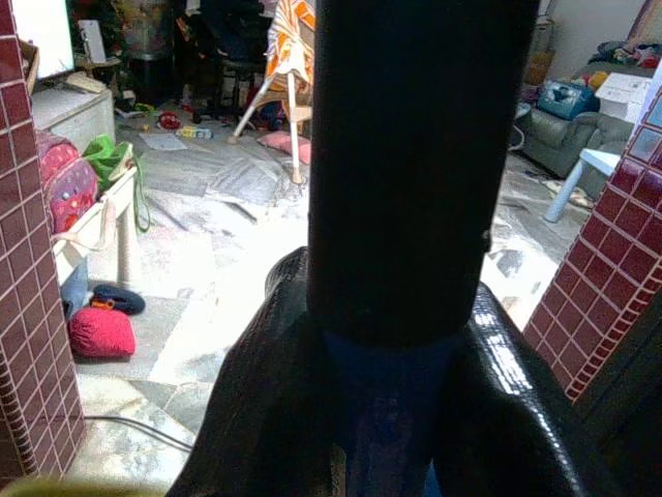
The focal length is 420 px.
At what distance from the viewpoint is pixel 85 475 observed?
2.751 ft

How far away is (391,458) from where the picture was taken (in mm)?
68

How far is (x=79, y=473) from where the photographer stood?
33.03 inches

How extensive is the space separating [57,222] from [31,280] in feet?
0.786

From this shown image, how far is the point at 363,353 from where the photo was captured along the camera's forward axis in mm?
59

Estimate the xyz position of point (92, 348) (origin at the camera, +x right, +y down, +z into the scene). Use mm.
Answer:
(-596, 269, 1041)

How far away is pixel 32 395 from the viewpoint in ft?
2.165

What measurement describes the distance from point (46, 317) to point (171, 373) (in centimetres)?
45.9

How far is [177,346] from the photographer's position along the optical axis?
115.5cm

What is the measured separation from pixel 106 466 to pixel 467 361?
1038 millimetres

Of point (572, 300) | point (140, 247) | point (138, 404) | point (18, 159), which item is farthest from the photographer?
point (140, 247)

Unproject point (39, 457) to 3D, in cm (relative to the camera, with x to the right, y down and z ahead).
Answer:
(-49.7, 36.8, 71.5)

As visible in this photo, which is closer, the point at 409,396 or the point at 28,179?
the point at 409,396

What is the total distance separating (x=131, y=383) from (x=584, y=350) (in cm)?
98.3

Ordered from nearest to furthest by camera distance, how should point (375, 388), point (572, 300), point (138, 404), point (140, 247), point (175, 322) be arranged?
1. point (375, 388)
2. point (572, 300)
3. point (138, 404)
4. point (175, 322)
5. point (140, 247)

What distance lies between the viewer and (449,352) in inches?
2.41

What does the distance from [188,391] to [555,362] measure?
82.5cm

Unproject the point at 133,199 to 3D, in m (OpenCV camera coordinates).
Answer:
(-0.553, -0.112, 1.172)

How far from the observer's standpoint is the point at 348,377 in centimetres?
6.1

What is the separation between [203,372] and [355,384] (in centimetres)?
114.0

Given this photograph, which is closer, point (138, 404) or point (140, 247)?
point (138, 404)

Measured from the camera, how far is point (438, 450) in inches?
2.61

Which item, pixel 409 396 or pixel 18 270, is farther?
pixel 18 270
